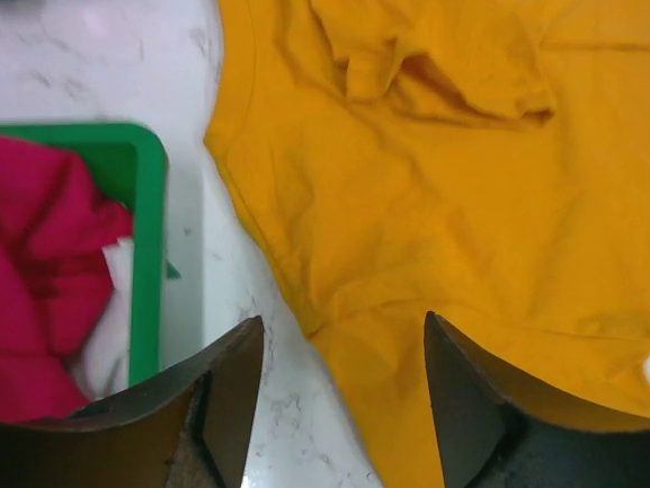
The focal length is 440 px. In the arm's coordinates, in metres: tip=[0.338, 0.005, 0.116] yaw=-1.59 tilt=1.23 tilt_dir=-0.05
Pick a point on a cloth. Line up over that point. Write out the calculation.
Cloth: pixel (480, 162)
Where the gripper would land: (329, 361)
Gap right in the image ≈ 0.098 m
Gap up in the image ≈ 0.131 m
Image right, in the arm's axes = (cos(yaw), sin(yaw)) = (cos(-1.59), sin(-1.59)) = (-0.019, -1.000)
Image up, in the arm's axes = (-sin(yaw), cos(yaw)) = (1.000, -0.019)
Move = gap right × image right + gap up × image up = 0.098 × (-0.019, -1.000) + 0.131 × (1.000, -0.019) = (0.129, -0.100) m
New position = tip + move = (0.338, 0.005) + (0.129, -0.100) = (0.467, -0.095) m
Distance to move = √(0.129² + (-0.100)²) = 0.163 m
Lined up already (within 0.02 m)? 0.163 ≥ 0.02, so no
